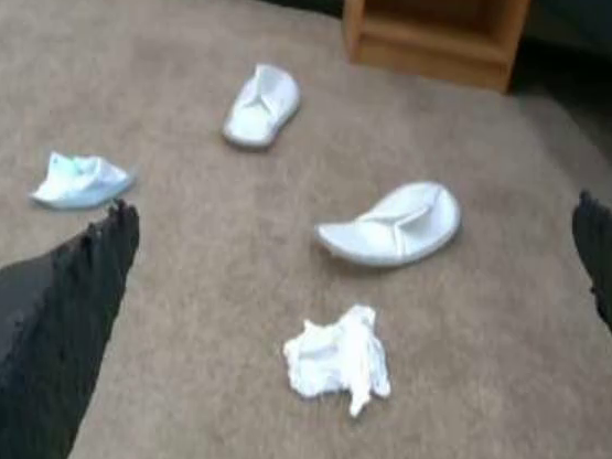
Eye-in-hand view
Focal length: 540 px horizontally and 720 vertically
Looking through the camera, the surface at (379,434) is about 20.7 inches away.
Of the surface at (570,6) and the surface at (498,33), nearest the camera position is the surface at (570,6).
distance from the surface at (366,139) to the surface at (449,332) is roughly 16.4 inches
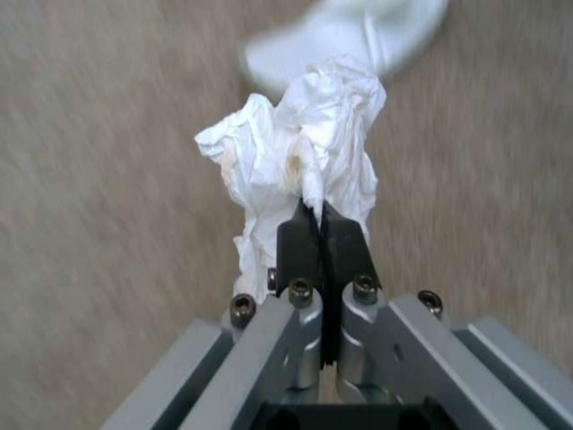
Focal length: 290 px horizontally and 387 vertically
Looking through the camera, the tissue near (298,154) is about 5.7 inches away.
Of the surface at (476,187) and the surface at (153,310), nearest the camera position is the surface at (153,310).
distance from the tissue near (298,154) to the surface at (305,130) is roughly 0.5 inches
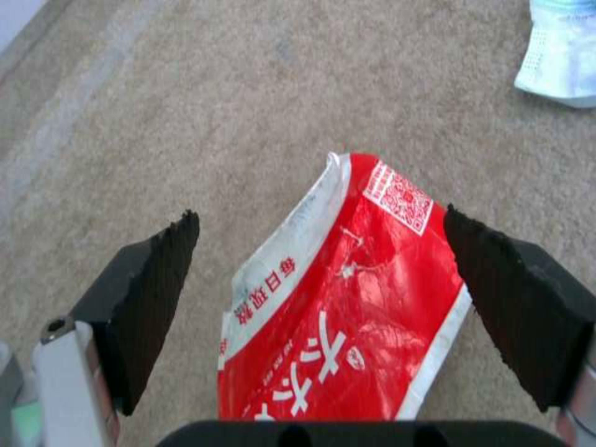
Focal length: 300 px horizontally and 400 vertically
Looking through the camera, the surface at (66,302) is about 9.7 inches away.
Of the surface at (277,414) and the surface at (122,300), nearest the camera position is the surface at (122,300).
distance from the wrapper near (347,291) to the surface at (185,249) is roughly 3.2 inches
